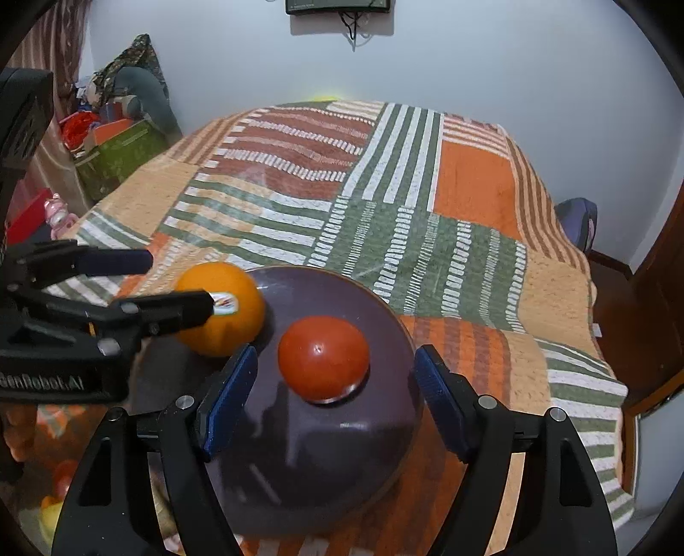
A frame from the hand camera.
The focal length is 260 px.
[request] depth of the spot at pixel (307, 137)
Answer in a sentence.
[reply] The spot at pixel (307, 137) has a depth from the camera of 331mm.
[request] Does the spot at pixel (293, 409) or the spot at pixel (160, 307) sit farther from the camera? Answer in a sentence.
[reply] As for the spot at pixel (293, 409) and the spot at pixel (160, 307), the farther away is the spot at pixel (293, 409).
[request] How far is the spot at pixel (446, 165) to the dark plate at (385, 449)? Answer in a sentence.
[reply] The estimated distance from the dark plate at (385, 449) to the spot at pixel (446, 165) is 330mm.
